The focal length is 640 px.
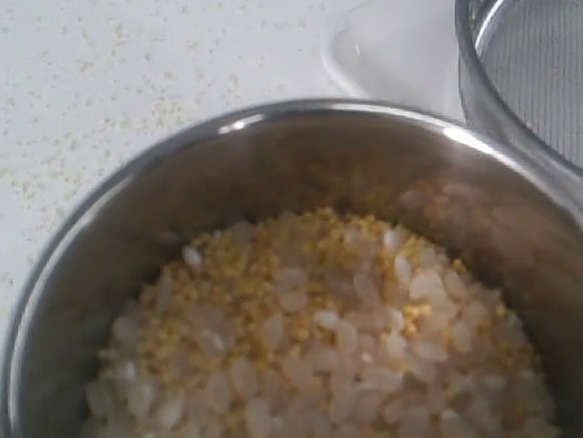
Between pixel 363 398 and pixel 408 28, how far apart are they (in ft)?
0.900

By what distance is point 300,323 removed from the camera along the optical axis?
0.306ft

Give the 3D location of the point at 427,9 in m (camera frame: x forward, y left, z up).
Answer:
(0.333, -0.071, 0.109)

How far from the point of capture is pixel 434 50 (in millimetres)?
315

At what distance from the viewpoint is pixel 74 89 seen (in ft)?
1.046

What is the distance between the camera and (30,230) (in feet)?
0.896

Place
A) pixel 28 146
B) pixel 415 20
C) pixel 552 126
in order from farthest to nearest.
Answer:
pixel 415 20, pixel 28 146, pixel 552 126

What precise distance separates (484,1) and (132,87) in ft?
0.573

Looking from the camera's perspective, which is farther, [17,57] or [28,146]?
[17,57]

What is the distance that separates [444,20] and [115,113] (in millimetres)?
171

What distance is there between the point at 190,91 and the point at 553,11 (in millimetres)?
182

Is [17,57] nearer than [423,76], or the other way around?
[423,76]

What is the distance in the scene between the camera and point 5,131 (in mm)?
306

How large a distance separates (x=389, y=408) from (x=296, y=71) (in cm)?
24.8

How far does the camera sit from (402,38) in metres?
0.321

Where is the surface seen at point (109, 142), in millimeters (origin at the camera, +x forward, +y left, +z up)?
(297, 82, 35)

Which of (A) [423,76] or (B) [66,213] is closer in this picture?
(B) [66,213]

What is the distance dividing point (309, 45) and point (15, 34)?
155 mm

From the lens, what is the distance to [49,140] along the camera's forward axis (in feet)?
0.987

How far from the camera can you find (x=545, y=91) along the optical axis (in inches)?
11.20

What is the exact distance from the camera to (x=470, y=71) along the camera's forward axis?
25.5 cm

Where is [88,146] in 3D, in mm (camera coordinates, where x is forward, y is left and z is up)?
(297, 91, 33)

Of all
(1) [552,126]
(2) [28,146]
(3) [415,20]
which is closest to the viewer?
(1) [552,126]
